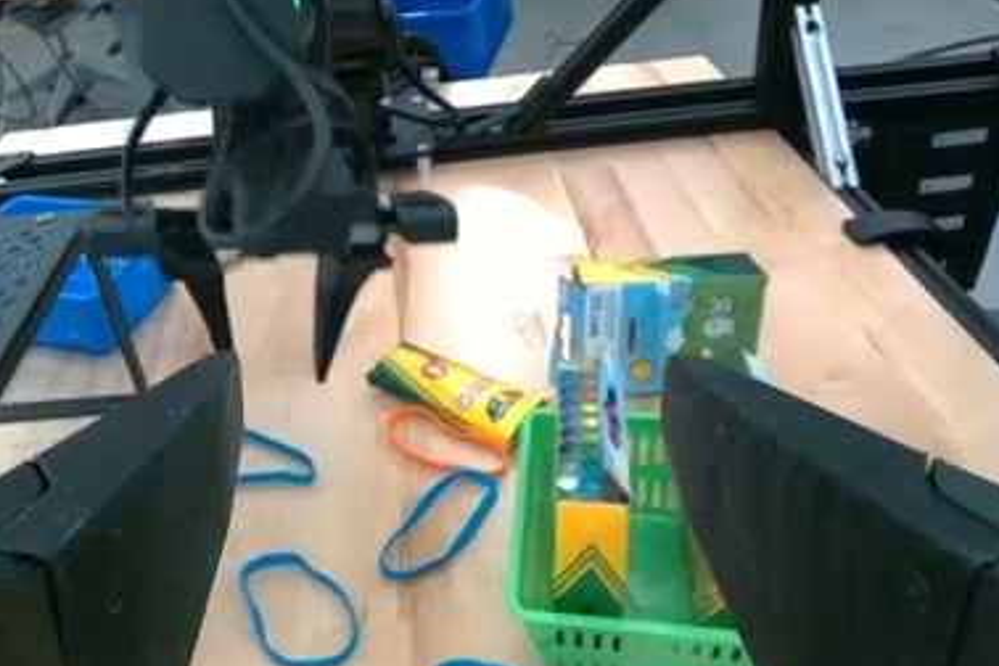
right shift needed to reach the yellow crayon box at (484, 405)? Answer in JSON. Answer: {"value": true}
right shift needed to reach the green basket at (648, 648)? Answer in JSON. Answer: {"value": true}
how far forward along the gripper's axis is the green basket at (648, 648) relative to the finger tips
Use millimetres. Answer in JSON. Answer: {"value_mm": 155}
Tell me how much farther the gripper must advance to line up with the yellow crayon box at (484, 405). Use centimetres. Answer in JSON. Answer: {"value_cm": 31.7}
